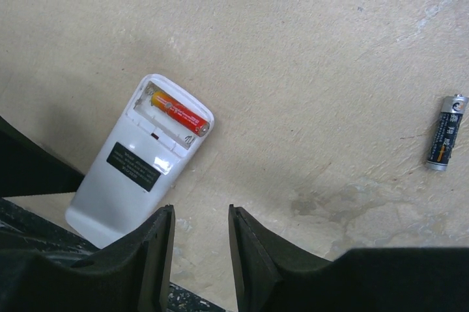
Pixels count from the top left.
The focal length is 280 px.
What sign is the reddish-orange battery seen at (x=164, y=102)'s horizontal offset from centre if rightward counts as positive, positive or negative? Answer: Negative
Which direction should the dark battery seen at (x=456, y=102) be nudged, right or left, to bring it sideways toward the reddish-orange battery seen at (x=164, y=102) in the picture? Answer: Left
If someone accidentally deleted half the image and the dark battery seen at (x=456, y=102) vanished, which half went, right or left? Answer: Right
